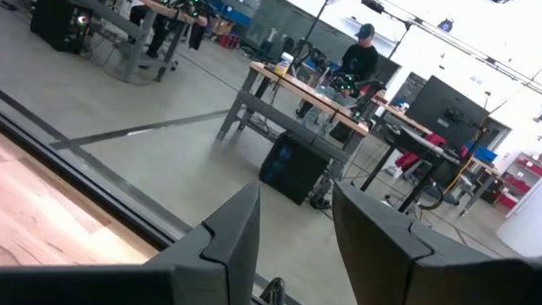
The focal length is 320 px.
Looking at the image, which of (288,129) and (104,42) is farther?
(104,42)

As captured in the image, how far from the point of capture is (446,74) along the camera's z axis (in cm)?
407.1

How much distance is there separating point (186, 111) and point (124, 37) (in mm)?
1019

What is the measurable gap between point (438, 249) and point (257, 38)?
16.377 feet

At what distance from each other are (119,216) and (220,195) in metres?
1.907

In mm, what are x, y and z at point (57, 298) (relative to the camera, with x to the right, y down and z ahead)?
(-24, 17, 36)

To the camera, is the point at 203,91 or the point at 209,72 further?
the point at 209,72

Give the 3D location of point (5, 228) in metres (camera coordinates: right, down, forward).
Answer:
(-0.307, 0.088, 0.364)

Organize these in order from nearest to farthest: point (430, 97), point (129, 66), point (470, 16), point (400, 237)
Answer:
1. point (400, 237)
2. point (430, 97)
3. point (129, 66)
4. point (470, 16)

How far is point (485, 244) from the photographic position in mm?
4128

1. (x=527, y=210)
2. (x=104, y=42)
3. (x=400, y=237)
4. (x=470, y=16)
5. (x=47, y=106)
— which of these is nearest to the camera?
(x=400, y=237)

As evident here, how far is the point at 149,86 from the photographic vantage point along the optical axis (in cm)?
345.6

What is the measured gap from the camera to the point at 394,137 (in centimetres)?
329.5

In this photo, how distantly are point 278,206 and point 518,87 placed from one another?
3.503m

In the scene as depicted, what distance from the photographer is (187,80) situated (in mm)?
4372

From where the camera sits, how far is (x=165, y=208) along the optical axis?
6.326 feet

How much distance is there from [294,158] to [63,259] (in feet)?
7.906

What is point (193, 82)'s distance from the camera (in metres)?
4.412

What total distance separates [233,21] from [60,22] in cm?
247.7

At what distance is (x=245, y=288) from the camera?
80mm

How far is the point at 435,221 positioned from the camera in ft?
12.587

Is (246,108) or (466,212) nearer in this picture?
(246,108)

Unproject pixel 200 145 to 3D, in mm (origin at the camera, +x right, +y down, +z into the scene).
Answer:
(-640, -69, 2882)
